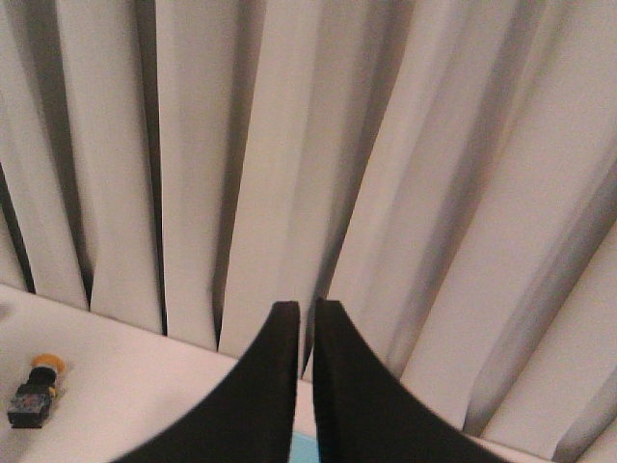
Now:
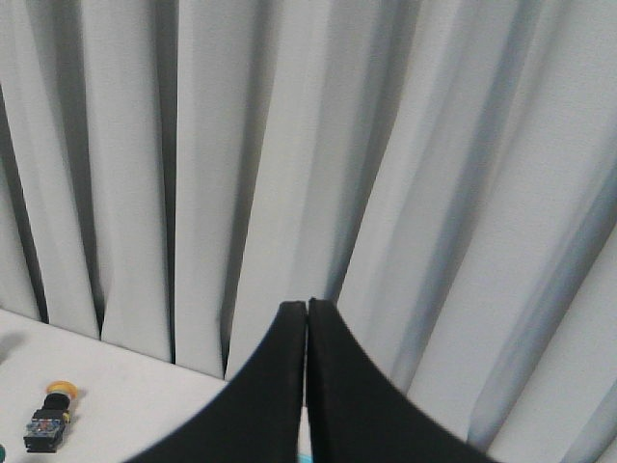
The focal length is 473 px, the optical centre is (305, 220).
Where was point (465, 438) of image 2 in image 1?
[464, 414]
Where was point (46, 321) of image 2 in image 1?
[33, 291]
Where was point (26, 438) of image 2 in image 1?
[10, 414]
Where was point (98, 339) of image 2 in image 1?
[87, 309]
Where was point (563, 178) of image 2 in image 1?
[581, 146]
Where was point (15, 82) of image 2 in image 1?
out of view
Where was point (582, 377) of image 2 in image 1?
[588, 355]
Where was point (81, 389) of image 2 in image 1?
[68, 362]
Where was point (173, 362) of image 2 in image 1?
[164, 333]
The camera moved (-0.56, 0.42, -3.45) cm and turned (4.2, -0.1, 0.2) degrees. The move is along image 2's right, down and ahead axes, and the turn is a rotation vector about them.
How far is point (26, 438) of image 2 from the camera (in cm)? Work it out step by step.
Match in image 1: (10, 414)
Lens distortion: small
With the camera's turn undone = (10, 414) rotated by (-4.2, 0.1, -0.2) degrees = (2, 457)
Parallax in x = 2 - 26 = -24 px
Pixels from centre = 2 - 305 = -303 px
Depth = (focal length × move right - pixels from centre × move ahead) / parallax = (473 × (-0.56) - (-303) × (-3.45)) / (-24) = (-264.88 - 1045.35) / (-24) = -1310.23 / (-24) = 54.6 cm
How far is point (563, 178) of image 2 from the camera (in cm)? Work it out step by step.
Match in image 1: (581, 146)
Lens distortion: small
With the camera's turn undone = (581, 146) rotated by (-4.2, 0.1, -0.2) degrees = (579, 180)
Parallax in x = 579 - 563 = 16 px
Pixels from centre = 579 - 305 = 274 px
Depth = (focal length × move right - pixels from centre × move ahead) / parallax = (473 × (-0.56) - 274 × (-3.45)) / 16 = (-264.88 - (-945.3)) / 16 = 680.42 / 16 = 42.5 cm
